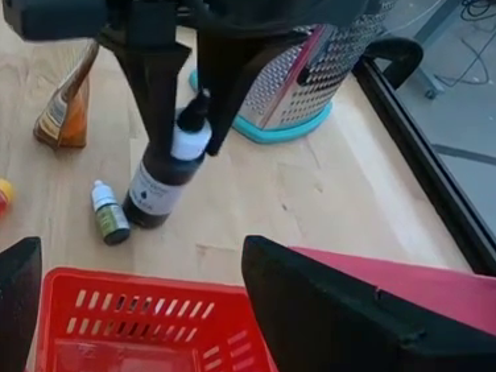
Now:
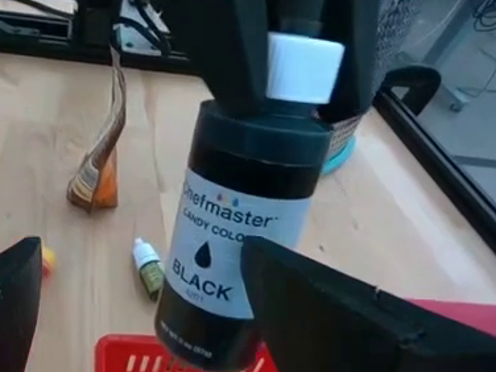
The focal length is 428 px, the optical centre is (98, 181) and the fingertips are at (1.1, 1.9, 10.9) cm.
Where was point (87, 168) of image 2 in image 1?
[57, 103]
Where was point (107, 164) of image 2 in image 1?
[75, 101]
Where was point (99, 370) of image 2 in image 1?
[46, 302]
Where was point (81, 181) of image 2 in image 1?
[49, 117]
